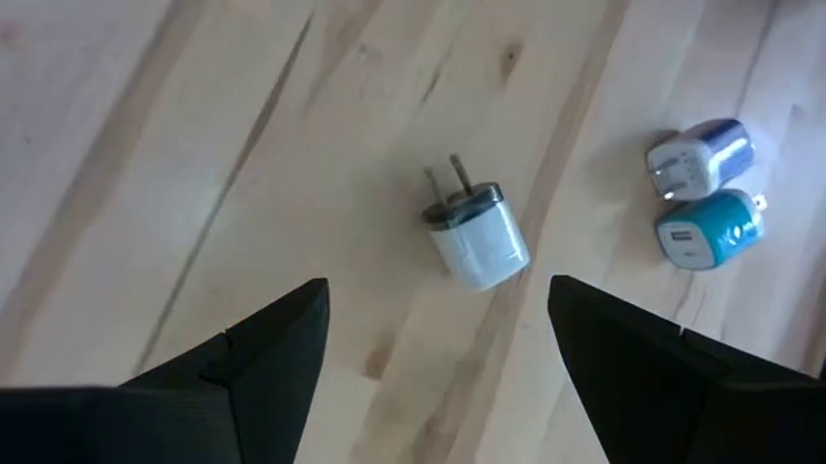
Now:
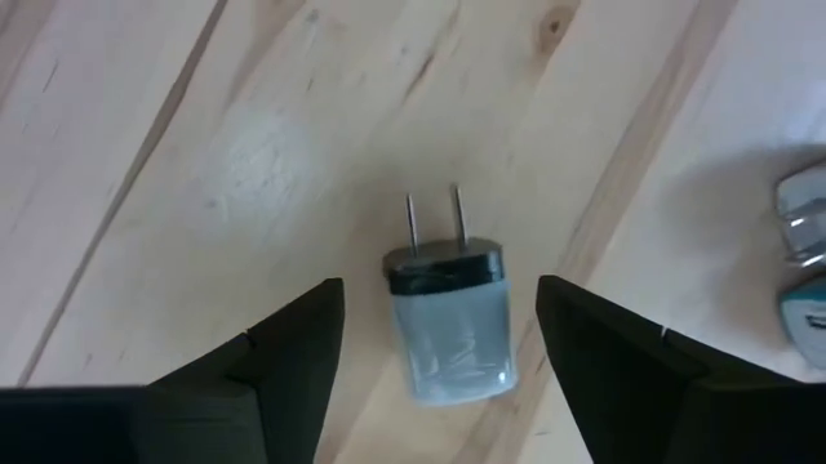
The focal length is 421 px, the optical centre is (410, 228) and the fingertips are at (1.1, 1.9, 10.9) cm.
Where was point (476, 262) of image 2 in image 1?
[485, 194]
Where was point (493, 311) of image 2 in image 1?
[502, 219]
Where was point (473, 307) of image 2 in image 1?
[489, 221]
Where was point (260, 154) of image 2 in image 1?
[328, 145]
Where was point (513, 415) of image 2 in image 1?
[505, 314]
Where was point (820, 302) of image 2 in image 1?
[678, 222]
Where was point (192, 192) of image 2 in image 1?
[284, 172]
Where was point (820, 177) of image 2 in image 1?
[669, 146]
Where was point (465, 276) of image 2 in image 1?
[485, 203]
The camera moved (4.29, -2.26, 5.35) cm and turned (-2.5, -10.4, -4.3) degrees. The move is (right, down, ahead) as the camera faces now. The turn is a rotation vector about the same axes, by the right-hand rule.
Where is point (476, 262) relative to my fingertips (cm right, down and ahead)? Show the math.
Match in image 1: (485, 194)
Lens distortion: small
With the camera's turn undone = (485, 194) rotated by (2.5, 10.4, 4.3) degrees = (571, 182)
Parallax in x = 571 - 476 = 95 px
Pixels from centre = 571 - 410 = 161 px
Depth = (focal length × move right - pixels from centre × move ahead) / parallax = (421 × 4.29 - 161 × 5.35) / 95 = (1806.09 - 861.35) / 95 = 944.74 / 95 = 9.9 cm
Right of the camera = (x - centre x) × depth / focal length = (476 - 410) × 9.9 / 421 = 1.6 cm
Down from the camera = (y - centre y) × depth / focal length = (262 - 228) × 9.9 / 421 = 0.8 cm
Offset = (right, down, depth) - fingertips = (1.6, 0.8, 9.9) - (1.1, 1.9, 10.9) = (0.5, -1.1, -1.0) cm
Is that point where the fingertips would close? maybe
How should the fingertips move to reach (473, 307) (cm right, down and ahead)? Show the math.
Match in image 1: (489, 221)
Lens distortion: small
With the camera's turn undone = (489, 221) rotated by (2.5, 10.4, 4.3) degrees = (573, 211)
Parallax in x = 573 - 473 = 100 px
Pixels from centre = 573 - 410 = 163 px
Depth = (focal length × move right - pixels from centre × move ahead) / parallax = (421 × 4.29 - 163 × 5.35) / 100 = (1806.09 - 872.05) / 100 = 934.04 / 100 = 9.3 cm
Right of the camera = (x - centre x) × depth / focal length = (473 - 410) × 9.3 / 421 = 1.4 cm
Down from the camera = (y - centre y) × depth / focal length = (307 - 228) × 9.3 / 421 = 1.7 cm
Offset = (right, down, depth) - fingertips = (1.4, 1.7, 9.3) - (1.1, 1.9, 10.9) = (0.3, -0.2, -1.6) cm
Is that point where the fingertips would close? yes
